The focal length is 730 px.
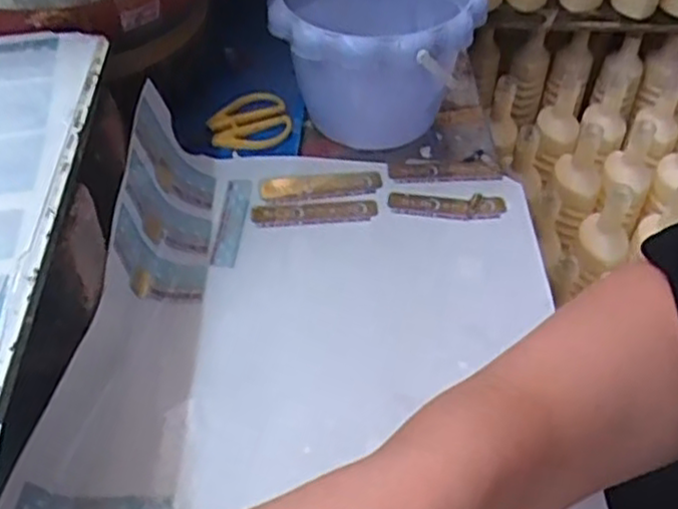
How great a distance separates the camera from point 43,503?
0.380m

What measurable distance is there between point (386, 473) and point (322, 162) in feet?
1.215

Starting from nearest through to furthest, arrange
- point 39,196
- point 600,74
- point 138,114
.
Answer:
point 39,196
point 138,114
point 600,74

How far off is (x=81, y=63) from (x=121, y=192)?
0.078 m

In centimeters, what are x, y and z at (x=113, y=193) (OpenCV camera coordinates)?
(-13.5, -3.7, 44.3)

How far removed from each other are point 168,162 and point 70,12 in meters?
0.117

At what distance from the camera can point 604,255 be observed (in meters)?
1.050

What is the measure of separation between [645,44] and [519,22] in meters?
0.233

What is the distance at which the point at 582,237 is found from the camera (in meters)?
1.093

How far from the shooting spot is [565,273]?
2.966ft

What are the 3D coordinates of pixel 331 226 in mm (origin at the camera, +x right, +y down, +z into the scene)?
(-5, -20, 536)

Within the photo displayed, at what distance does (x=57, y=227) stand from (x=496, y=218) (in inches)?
12.22

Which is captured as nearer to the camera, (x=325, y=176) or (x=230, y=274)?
(x=230, y=274)

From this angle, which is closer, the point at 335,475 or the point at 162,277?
the point at 335,475

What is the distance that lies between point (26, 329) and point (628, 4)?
1.315 metres

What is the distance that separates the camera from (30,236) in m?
0.346

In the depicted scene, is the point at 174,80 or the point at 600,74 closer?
the point at 174,80

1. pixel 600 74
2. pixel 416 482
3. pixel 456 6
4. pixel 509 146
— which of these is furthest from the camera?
pixel 600 74

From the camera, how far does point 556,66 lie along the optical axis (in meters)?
1.412

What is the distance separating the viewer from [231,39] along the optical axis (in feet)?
2.194

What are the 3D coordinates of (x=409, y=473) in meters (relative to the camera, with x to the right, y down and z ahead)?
(0.022, 0.067, 0.221)

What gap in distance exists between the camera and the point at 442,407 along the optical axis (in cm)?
26.5

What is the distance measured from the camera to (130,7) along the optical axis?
474mm
